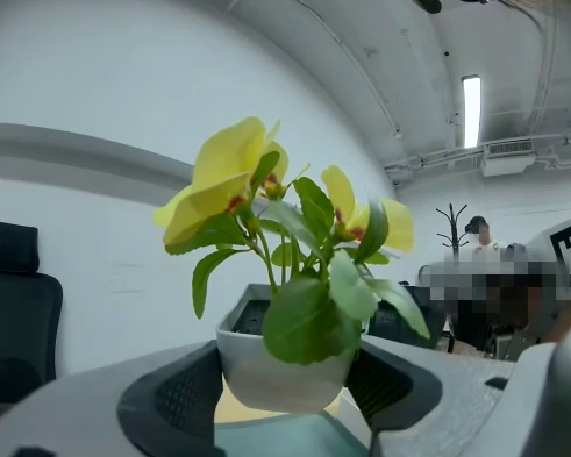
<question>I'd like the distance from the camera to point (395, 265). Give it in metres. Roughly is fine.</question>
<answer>3.1 m</answer>
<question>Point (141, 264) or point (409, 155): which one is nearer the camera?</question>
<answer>point (141, 264)</answer>
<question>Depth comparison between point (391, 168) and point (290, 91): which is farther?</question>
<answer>point (391, 168)</answer>
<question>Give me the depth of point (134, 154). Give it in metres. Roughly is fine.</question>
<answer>0.5 m</answer>
